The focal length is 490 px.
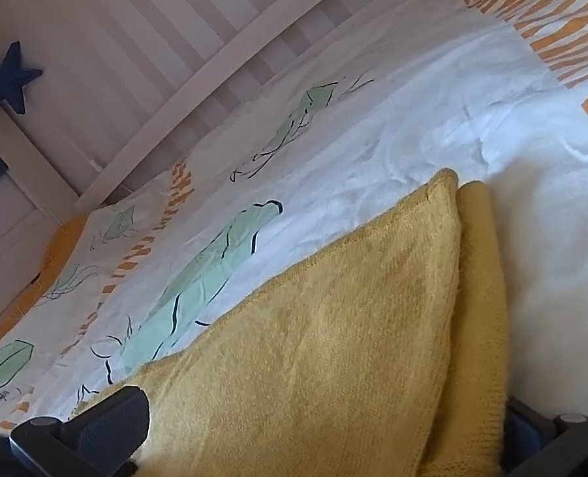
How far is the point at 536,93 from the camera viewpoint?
233mm

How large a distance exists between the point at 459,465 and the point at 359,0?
1136 mm

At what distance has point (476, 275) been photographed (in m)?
0.146

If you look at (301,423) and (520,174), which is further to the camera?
(520,174)

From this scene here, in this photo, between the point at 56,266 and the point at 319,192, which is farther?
the point at 56,266

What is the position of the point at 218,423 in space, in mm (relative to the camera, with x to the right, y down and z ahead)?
(-31, 75, 186)

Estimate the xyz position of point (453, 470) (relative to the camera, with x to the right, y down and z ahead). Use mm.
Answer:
(34, 49, 92)

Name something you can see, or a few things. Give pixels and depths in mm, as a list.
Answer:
- blue star [10,81]: 1346 mm
- white slatted bed rail [186,15]: 1174 mm

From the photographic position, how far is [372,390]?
0.135 metres

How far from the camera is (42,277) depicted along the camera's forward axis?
1.256m

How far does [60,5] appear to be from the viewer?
122.8 cm

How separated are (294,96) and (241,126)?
0.506ft

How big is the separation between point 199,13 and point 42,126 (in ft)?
2.305

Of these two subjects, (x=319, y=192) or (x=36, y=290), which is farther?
(x=36, y=290)

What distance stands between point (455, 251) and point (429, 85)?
30.3 centimetres

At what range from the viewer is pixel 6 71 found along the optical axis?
1327 mm

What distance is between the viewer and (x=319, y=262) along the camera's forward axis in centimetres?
25.5

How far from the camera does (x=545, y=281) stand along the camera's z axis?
0.440 ft
